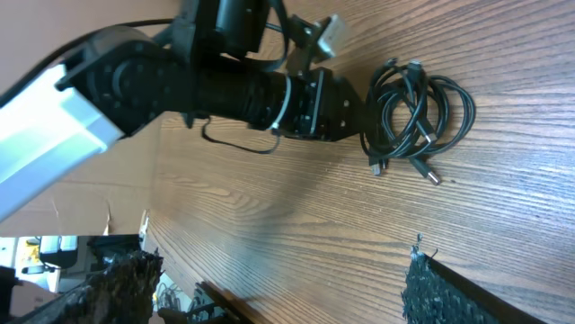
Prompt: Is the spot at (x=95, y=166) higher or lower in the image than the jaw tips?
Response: higher

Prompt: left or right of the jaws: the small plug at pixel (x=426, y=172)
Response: right

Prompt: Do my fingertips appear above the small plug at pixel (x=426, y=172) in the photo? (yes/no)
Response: no

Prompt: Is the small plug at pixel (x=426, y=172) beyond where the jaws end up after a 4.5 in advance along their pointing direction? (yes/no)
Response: yes

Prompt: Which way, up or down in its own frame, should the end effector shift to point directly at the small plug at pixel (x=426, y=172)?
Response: down

